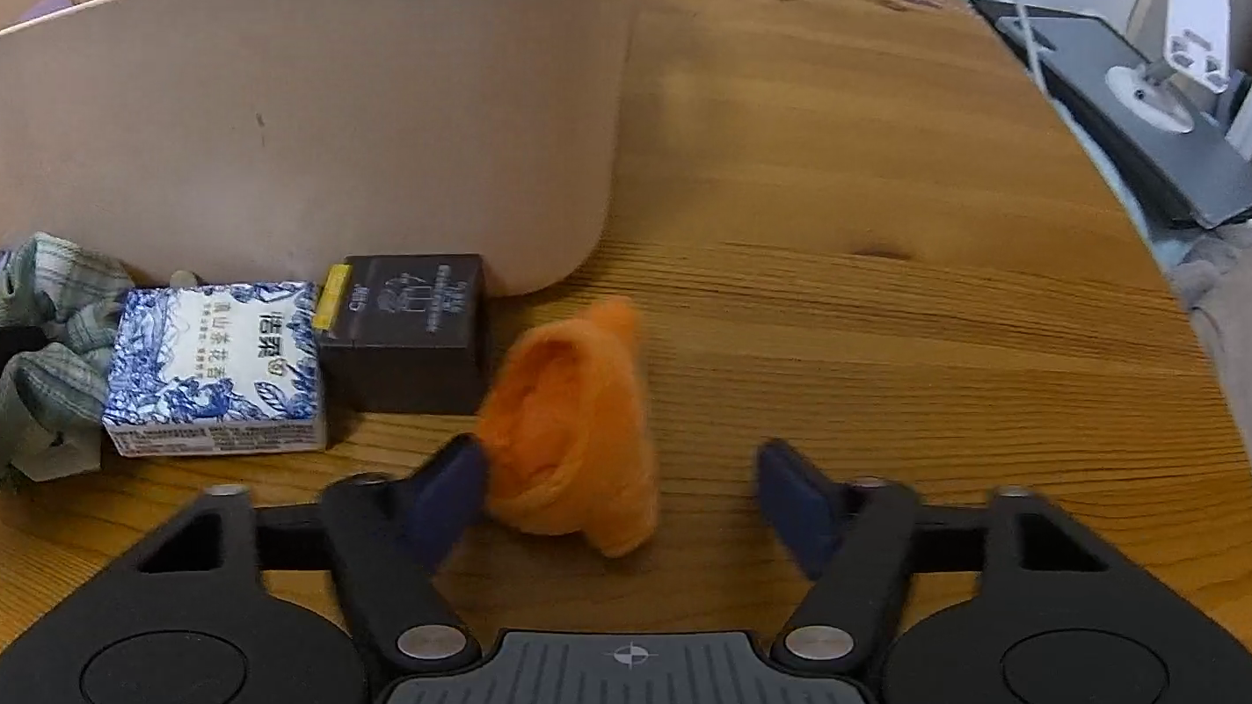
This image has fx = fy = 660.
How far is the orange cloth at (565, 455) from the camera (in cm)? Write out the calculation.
Physical size ≈ 5.0 cm
Opposite edges: (550, 322), (575, 533)
Apparent size = √((575 − 550)² + (533 − 322)²) = 212 px
Depth = focal length × physical size / apparent size = 660 × 5.0 / 212 = 15.6 cm
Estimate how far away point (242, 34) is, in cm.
11.6
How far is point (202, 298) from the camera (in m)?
0.159
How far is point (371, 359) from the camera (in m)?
0.155
